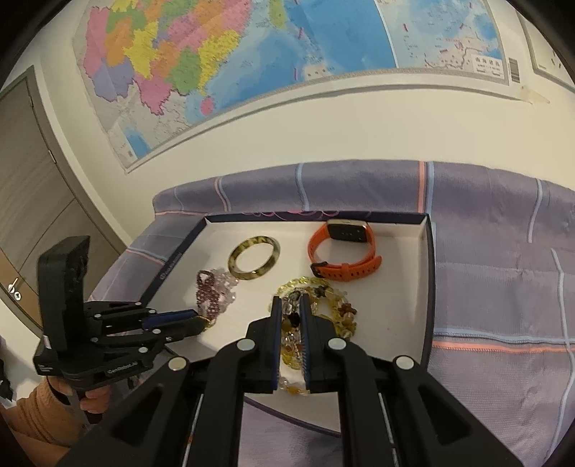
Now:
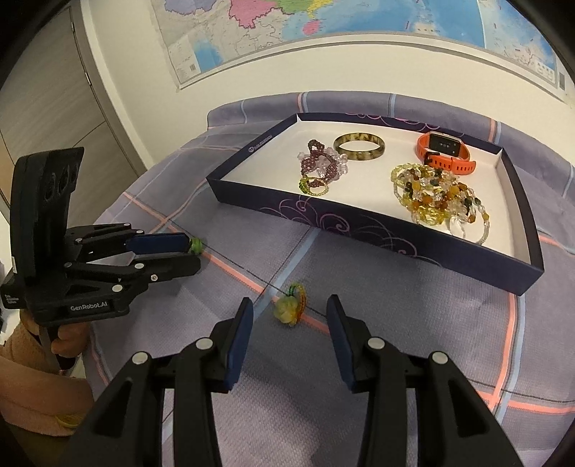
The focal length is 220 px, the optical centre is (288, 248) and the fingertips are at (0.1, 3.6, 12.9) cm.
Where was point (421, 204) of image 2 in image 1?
[284, 350]
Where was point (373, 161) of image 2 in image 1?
[263, 276]
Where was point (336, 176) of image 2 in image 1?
[221, 309]
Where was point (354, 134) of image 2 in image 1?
[251, 239]
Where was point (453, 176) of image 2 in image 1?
[341, 290]
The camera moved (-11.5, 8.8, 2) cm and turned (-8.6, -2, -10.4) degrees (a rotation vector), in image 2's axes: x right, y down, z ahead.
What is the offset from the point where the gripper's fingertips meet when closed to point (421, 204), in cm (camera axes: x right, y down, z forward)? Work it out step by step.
In image 1: (284, 350)
Lens distortion: too large to triangulate
Estimated depth ≈ 14.9 cm
Right of the camera ≈ 10.5 cm
Down from the camera ≈ -3.5 cm
From the fingertips = (right, down, depth) - fingertips = (10.5, -3.5, 14.9) - (0.1, 3.6, 12.9) = (10.4, -7.1, 2.0) cm
Between the fingers? no
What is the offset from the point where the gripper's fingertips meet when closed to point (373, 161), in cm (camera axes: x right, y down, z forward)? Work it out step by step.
In image 1: (263, 276)
Lens distortion: too large to triangulate
Estimated depth ≈ 21.2 cm
Right of the camera ≈ 9.1 cm
Down from the camera ≈ -9.5 cm
From the fingertips = (right, down, depth) - fingertips = (9.1, -9.5, 21.2) - (0.1, 3.6, 12.9) = (9.0, -13.1, 8.3) cm
Between the fingers? no
